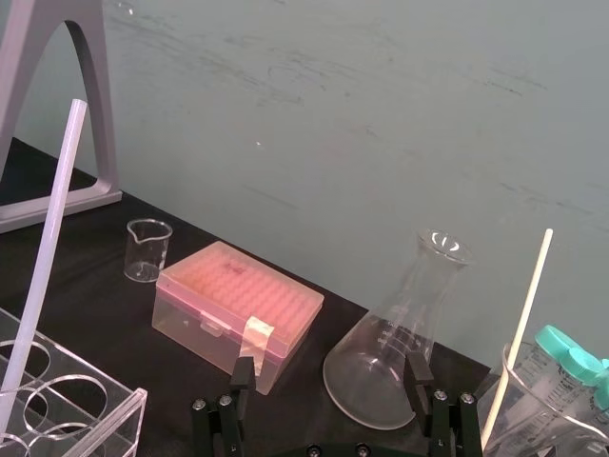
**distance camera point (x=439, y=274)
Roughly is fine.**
25 cm

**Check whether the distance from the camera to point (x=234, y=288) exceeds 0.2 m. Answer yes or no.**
yes

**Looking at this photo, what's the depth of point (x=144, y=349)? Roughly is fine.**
29 cm

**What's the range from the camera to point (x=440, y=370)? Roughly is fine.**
38 cm

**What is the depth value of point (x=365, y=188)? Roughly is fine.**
66 cm

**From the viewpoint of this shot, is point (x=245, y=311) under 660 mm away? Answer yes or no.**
yes

